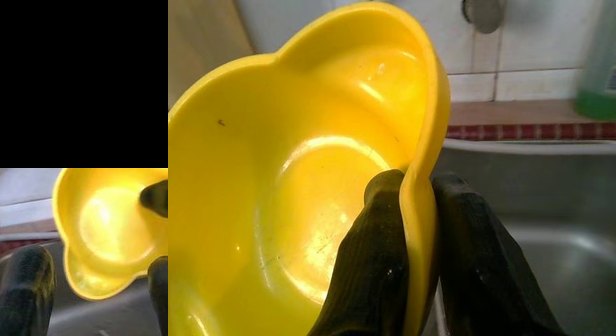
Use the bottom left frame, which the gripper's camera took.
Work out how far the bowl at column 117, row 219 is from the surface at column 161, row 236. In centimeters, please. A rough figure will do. 4 cm.
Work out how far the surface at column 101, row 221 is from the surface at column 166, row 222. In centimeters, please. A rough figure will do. 6 cm.
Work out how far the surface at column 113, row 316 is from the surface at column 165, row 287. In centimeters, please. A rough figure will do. 42 cm.
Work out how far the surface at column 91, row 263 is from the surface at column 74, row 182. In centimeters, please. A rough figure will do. 7 cm.
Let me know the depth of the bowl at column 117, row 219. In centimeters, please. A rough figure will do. 25 cm.
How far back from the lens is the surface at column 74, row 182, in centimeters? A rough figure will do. 23 cm.
